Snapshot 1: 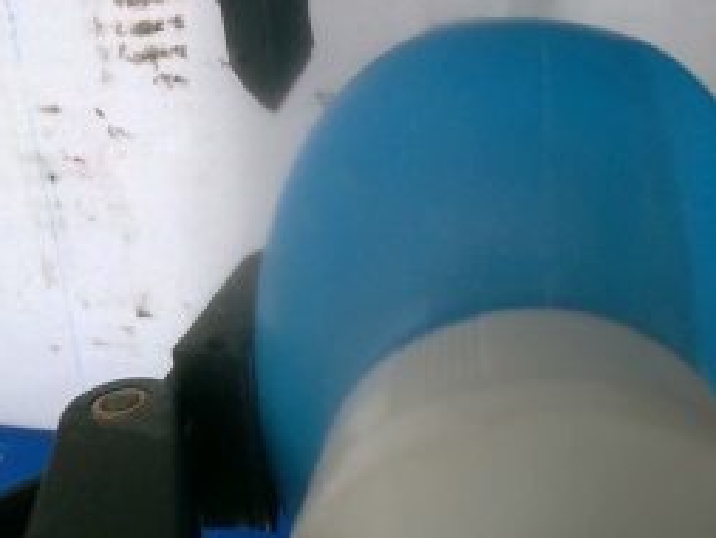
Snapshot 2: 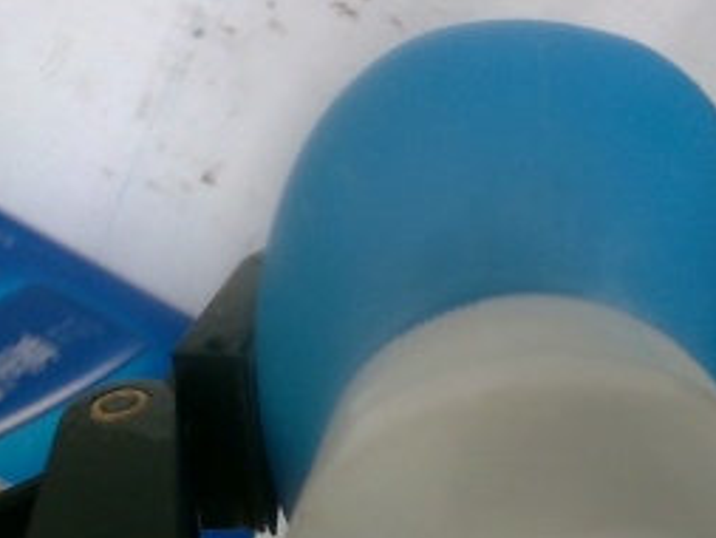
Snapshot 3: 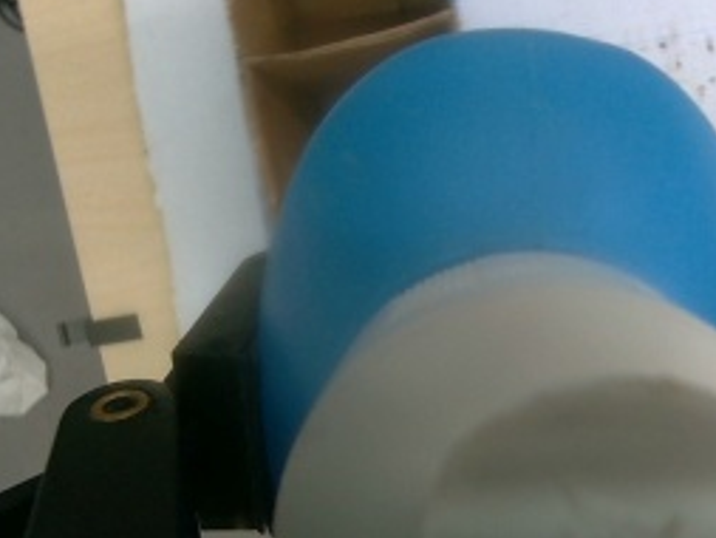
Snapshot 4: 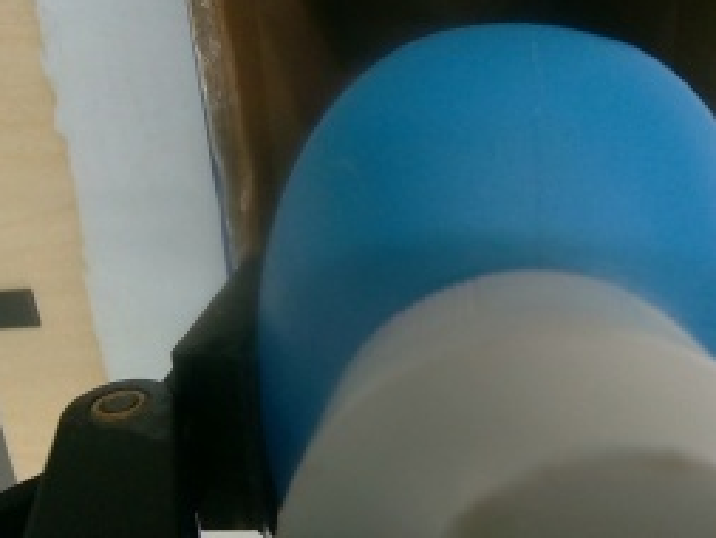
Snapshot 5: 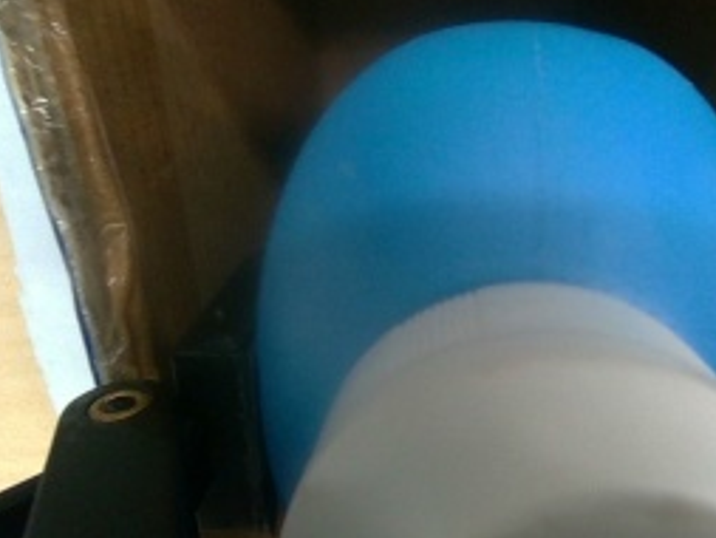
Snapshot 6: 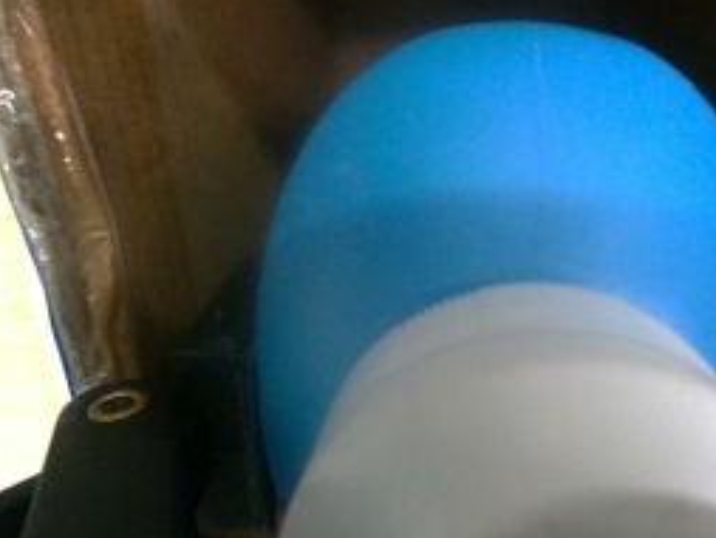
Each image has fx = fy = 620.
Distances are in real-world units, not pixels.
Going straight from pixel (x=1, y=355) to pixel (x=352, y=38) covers 0.217 m.
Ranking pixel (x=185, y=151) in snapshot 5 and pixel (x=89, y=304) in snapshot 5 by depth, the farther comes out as pixel (x=185, y=151) in snapshot 5.
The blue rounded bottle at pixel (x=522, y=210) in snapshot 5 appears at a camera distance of 0.075 m.
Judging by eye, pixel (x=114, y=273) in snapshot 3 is 0.506 m from the camera.
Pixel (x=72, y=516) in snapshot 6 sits 0.070 m from the camera.
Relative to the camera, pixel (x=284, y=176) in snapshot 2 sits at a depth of 0.340 m.
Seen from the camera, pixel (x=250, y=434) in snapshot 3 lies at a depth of 0.093 m.
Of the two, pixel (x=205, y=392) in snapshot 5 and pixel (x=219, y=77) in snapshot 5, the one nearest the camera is pixel (x=205, y=392) in snapshot 5.
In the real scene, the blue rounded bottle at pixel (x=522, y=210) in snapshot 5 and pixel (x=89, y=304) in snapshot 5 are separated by 0.053 m, point to point.
